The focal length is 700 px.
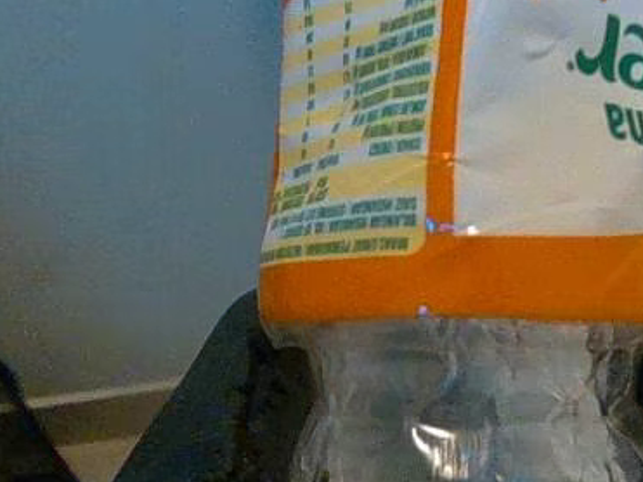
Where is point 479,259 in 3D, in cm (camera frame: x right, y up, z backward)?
(1.4, -0.2, -6.2)

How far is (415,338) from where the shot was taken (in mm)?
65

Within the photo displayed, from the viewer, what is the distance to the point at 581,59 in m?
0.066

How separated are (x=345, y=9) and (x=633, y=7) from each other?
3.0 cm

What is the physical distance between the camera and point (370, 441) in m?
0.070

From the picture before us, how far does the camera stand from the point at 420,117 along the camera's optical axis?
66 millimetres

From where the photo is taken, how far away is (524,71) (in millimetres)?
65

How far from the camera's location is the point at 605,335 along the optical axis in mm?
65

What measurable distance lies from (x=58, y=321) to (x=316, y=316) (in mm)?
875

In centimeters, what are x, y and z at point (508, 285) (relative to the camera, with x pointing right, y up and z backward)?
(1.7, -0.4, -6.2)

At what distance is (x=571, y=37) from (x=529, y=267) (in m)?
0.023

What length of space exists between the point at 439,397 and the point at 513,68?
0.106 feet

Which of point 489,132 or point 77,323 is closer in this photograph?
point 489,132

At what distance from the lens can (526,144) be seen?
0.064 metres

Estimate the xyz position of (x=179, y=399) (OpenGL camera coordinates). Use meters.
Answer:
(-0.014, -0.016, -0.072)

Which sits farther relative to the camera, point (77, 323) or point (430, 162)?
point (77, 323)

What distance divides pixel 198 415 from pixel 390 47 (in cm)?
4.0

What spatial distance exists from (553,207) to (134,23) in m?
0.654

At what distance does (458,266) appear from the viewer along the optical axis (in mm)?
63

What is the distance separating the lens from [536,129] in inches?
2.53

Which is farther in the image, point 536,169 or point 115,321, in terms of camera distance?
point 115,321
